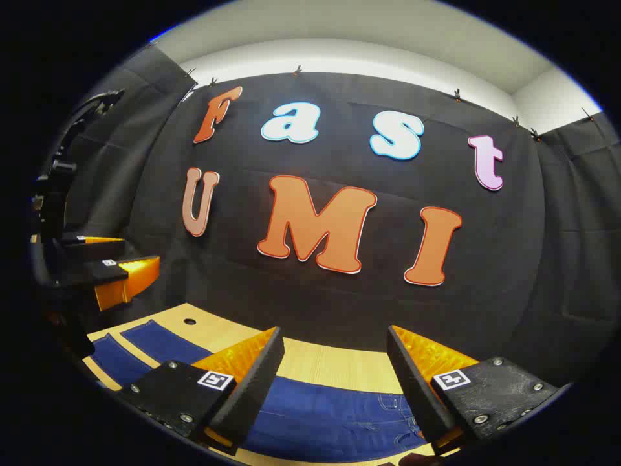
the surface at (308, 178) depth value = 64.9 cm.
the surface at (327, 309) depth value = 68.6 cm.
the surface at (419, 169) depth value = 60.5 cm.
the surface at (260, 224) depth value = 68.2 cm.
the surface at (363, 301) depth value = 66.3 cm.
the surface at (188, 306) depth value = 79.5 cm.
